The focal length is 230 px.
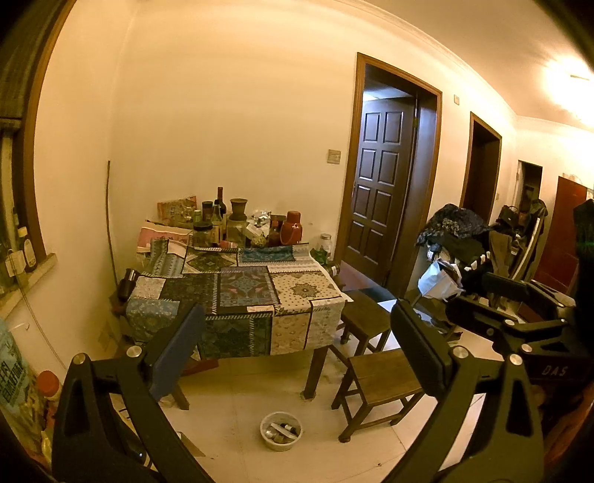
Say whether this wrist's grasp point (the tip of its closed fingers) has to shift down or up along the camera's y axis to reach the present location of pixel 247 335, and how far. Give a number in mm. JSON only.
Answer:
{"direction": "down", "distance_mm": 282}

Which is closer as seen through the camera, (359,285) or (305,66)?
(305,66)

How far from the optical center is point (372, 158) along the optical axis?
2166mm

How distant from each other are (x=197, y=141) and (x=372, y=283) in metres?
2.07

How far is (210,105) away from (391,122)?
1.67 meters

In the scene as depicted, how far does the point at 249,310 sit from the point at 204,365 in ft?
2.50

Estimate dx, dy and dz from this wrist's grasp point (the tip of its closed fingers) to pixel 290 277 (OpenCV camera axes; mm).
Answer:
(-28, 115, 760)

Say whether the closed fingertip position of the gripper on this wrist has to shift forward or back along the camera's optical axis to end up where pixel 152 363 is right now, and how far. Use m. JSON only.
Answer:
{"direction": "back", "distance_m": 0.063}

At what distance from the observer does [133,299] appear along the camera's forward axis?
59.8cm

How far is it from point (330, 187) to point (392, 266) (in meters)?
1.18

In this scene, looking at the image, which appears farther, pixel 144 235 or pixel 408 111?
pixel 408 111

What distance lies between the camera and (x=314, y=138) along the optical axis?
1.27 m

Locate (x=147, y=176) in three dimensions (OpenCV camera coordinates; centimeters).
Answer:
(-84.3, -35.5, 105.3)

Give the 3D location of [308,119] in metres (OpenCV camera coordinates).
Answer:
(0.066, -0.706, 1.215)

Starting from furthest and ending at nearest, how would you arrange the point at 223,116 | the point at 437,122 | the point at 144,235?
1. the point at 437,122
2. the point at 223,116
3. the point at 144,235

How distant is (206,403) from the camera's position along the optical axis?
897 mm

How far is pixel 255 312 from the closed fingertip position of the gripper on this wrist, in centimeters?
58.6

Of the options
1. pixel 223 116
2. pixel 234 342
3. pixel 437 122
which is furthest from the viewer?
pixel 437 122

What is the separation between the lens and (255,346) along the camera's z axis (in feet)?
2.36

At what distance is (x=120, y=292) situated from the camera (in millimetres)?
1077

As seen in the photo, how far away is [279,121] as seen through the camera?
117.7 centimetres

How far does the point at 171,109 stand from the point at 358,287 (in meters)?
2.16

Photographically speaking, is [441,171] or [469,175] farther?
[469,175]

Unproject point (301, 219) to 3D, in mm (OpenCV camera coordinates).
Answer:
(28, -123, 1435)

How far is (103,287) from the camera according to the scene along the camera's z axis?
0.95m

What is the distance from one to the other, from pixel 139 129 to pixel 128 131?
2.87 inches

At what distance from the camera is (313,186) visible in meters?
1.38
